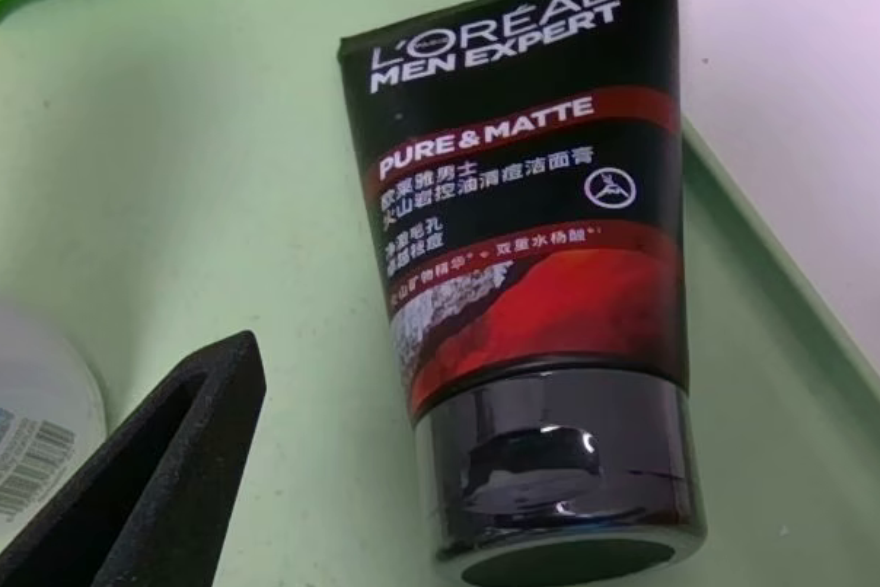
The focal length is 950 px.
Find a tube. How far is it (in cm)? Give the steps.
Location: (529, 251)
Endpoints: (388, 307), (684, 248)
Size in the image = √((684 − 388)² + (307 − 248)²) = 302 px
Real size ≈ 5.4 cm
Depth = focal length × real size / size in the image = 950 × 5.4 / 302 = 17.0 cm
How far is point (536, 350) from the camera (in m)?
0.150
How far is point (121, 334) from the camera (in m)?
0.201
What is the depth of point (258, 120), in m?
0.213
